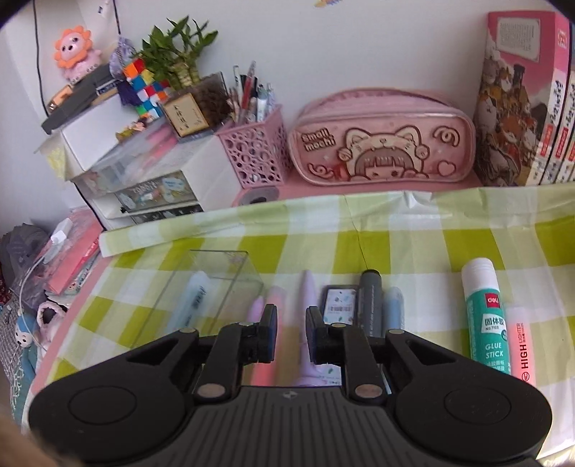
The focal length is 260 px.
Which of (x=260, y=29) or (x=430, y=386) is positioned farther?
(x=260, y=29)

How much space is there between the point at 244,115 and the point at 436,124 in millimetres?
225

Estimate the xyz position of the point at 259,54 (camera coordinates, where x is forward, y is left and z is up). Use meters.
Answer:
(0.283, 0.039, 0.256)

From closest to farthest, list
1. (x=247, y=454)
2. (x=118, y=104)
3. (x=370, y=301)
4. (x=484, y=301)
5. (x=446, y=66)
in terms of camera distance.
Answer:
(x=247, y=454) < (x=484, y=301) < (x=370, y=301) < (x=446, y=66) < (x=118, y=104)

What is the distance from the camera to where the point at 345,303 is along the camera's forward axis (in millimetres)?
202

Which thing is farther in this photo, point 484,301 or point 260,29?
point 260,29

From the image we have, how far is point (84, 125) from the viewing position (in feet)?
0.782

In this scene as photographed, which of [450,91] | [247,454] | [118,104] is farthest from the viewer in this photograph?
[118,104]

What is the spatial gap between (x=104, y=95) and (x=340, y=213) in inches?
14.13

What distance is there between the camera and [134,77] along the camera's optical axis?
0.278 meters

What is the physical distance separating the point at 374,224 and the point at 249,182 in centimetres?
19.6

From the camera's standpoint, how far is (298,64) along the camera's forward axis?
28.5 cm

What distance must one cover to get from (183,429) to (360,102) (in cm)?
29.7

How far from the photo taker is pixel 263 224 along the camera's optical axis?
29.4cm

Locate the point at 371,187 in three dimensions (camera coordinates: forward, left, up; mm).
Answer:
(296, -96, 72)

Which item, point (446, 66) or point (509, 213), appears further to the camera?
point (446, 66)

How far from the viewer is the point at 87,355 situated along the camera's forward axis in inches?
9.29

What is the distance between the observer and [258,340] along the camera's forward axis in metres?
0.090

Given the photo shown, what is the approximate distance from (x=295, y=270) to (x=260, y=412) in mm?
199

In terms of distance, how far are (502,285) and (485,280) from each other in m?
0.041

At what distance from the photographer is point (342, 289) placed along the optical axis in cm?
21.3

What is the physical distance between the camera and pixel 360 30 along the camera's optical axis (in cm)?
23.2

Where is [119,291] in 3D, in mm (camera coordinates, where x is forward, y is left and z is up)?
(301, 226, -55)
